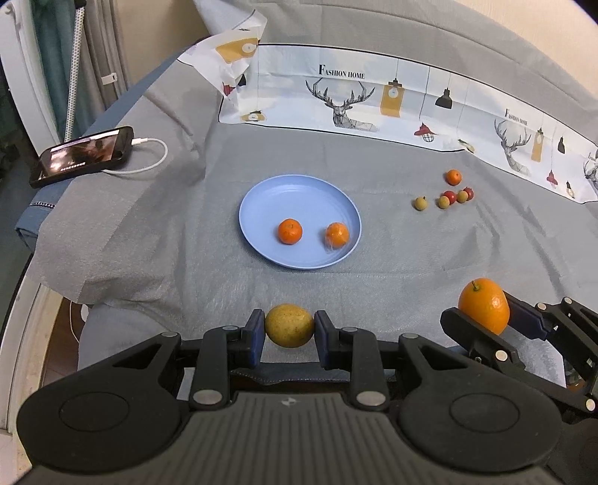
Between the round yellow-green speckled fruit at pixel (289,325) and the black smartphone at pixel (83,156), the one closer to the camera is the round yellow-green speckled fruit.
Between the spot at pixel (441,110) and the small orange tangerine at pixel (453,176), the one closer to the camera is the small orange tangerine at pixel (453,176).
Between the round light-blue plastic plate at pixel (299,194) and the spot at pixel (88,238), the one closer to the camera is the spot at pixel (88,238).
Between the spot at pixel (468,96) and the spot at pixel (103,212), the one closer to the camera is the spot at pixel (103,212).
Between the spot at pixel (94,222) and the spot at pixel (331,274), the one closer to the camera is the spot at pixel (94,222).
